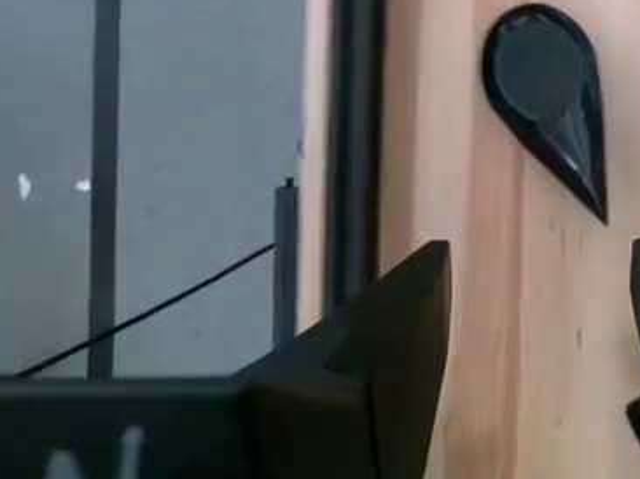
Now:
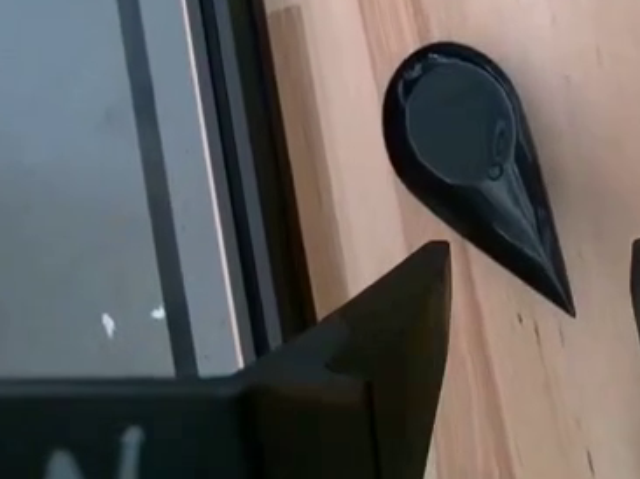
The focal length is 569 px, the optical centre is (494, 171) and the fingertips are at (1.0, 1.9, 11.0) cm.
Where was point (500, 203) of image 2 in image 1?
[566, 136]
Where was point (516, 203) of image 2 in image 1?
[575, 139]
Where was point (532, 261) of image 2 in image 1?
[581, 183]
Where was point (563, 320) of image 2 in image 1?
[592, 228]
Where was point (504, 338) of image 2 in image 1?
[536, 232]
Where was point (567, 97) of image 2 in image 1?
[629, 70]
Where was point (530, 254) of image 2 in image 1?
[581, 177]
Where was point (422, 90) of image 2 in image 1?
[517, 38]
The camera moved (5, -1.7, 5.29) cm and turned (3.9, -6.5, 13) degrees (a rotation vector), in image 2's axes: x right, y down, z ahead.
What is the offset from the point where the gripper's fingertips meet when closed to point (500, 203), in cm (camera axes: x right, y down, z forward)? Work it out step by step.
Match in image 1: (566, 136)
Lens distortion: small
With the camera's turn undone = (566, 136) rotated by (-3.9, 6.5, -13) degrees = (626, 151)
Parallax in x = 626 - 500 = 126 px
Pixels from centre = 626 - 494 = 132 px
Depth = (focal length · move right - pixels from centre · move ahead) / parallax = (569 · 5 - 132 · 5.29) / 126 = (2845 - 698.28) / 126 = 2146.72 / 126 = 17.0 cm
Right of the camera = (x - centre x) · depth / focal length = (500 - 494) · 17.0 / 569 = 0.2 cm
Down from the camera = (y - centre y) · depth / focal length = (203 - 171) · 17.0 / 569 = 1.0 cm
Offset = (right, down, depth) - fingertips = (0.2, 1.0, 17.0) - (1.0, 1.9, 11.0) = (-0.8, -0.9, 6.0) cm
If I closed now, would that point be between the fingertips? no
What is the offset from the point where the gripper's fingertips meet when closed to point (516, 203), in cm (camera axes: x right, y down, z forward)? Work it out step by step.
Match in image 1: (575, 139)
Lens distortion: small
With the camera's turn undone = (575, 139) rotated by (-3.9, 6.5, -13) degrees = (636, 152)
Parallax in x = 636 - 516 = 120 px
Pixels from centre = 636 - 494 = 142 px
Depth = (focal length · move right - pixels from centre · move ahead) / parallax = (569 · 5 - 142 · 5.29) / 120 = (2845 - 751.18) / 120 = 2093.82 / 120 = 17.4 cm
Right of the camera = (x - centre x) · depth / focal length = (516 - 494) · 17.4 / 569 = 0.7 cm
Down from the camera = (y - centre y) · depth / focal length = (203 - 171) · 17.4 / 569 = 1.0 cm
Offset = (right, down, depth) - fingertips = (0.7, 1.0, 17.4) - (1.0, 1.9, 11.0) = (-0.3, -0.9, 6.4) cm
If I closed now, would that point be between the fingertips? no
